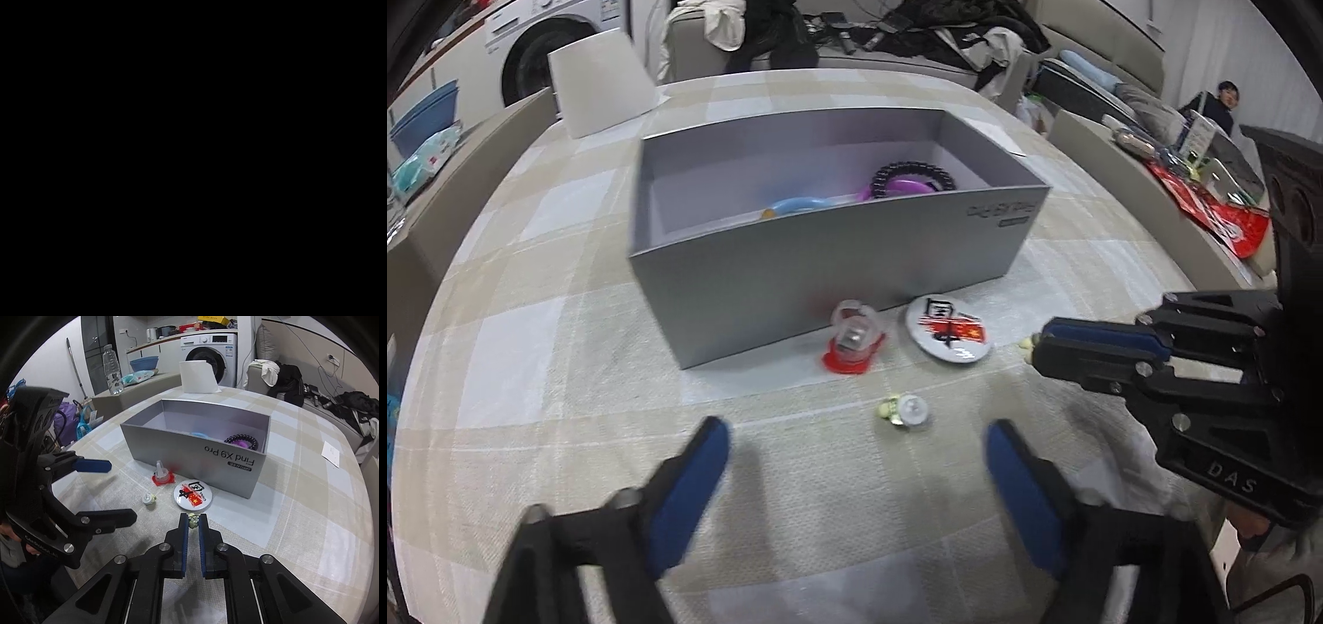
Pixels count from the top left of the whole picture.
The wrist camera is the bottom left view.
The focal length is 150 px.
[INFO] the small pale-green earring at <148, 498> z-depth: 16 cm
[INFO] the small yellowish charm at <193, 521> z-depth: 12 cm
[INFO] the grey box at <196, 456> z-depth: 15 cm
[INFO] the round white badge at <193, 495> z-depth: 16 cm
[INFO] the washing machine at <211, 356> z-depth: 99 cm
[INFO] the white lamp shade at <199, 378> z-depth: 39 cm
